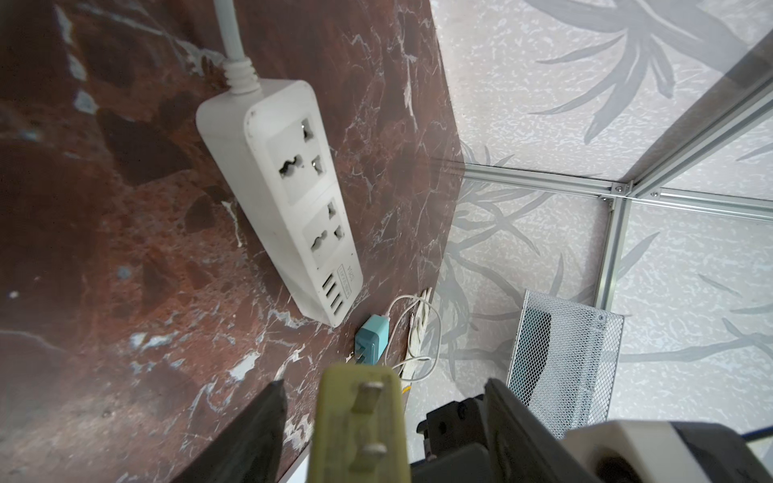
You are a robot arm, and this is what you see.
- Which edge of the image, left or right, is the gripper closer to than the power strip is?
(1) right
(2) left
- (1) right
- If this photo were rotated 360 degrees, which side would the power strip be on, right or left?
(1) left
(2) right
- (1) left
